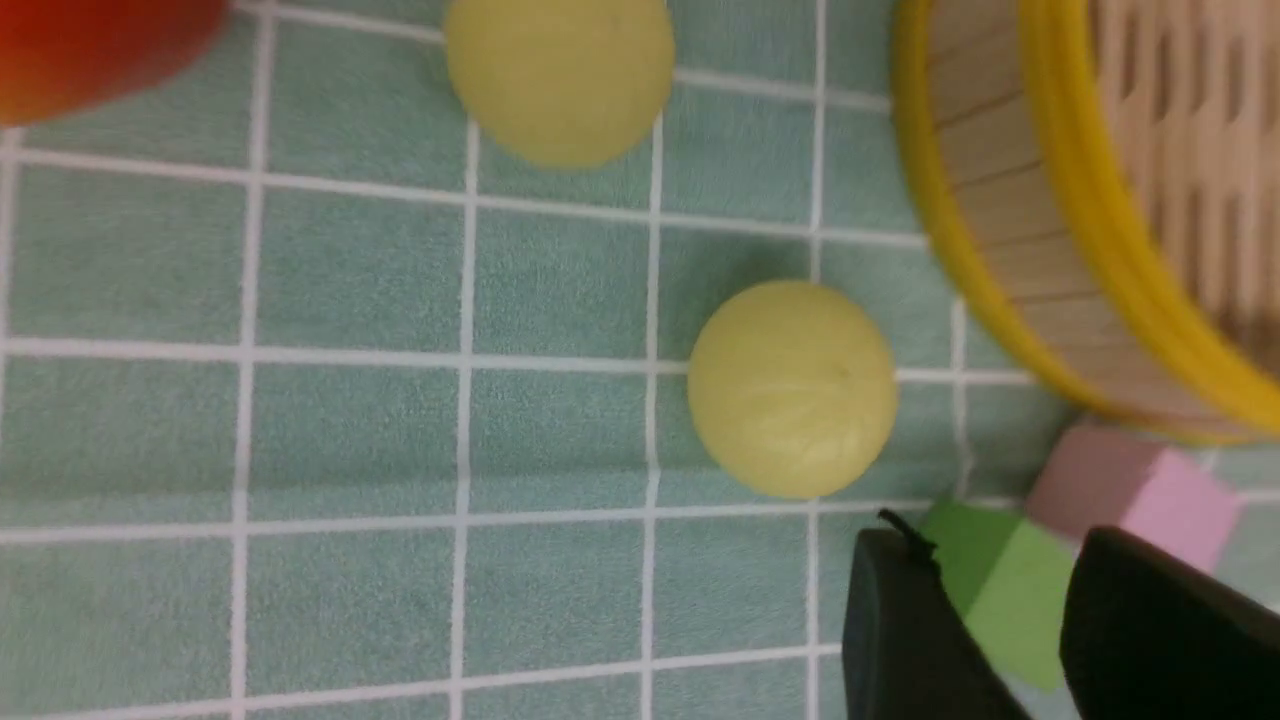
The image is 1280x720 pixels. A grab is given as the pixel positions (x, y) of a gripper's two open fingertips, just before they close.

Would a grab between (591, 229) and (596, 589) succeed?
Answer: No

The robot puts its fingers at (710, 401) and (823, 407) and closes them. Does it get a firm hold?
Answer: No

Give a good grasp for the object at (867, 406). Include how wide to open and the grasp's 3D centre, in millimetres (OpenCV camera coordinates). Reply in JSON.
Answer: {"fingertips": [[754, 244], [782, 535]], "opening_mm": 77, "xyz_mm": [33, 5, 238]}

